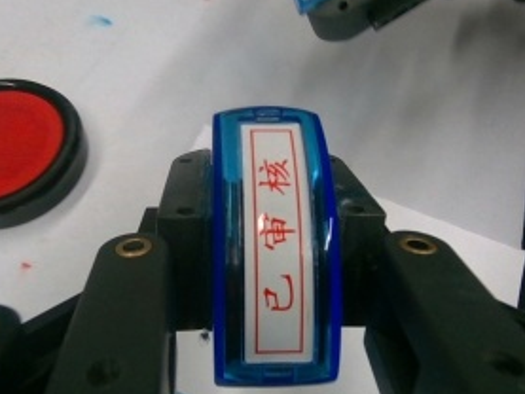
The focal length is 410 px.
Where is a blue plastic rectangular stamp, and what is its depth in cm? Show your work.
Position in the image: (275, 224)
Opposite edges: (274, 106), (278, 383)
Span in the image = √((278 - 274)² + (383 - 106)²) = 277 px
True span ≈ 6.0 cm
Depth = focal length × true span / span in the image = 410 × 6.0 / 277 = 8.9 cm
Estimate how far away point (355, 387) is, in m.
0.144
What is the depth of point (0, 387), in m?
0.054
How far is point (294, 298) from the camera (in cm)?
8.0
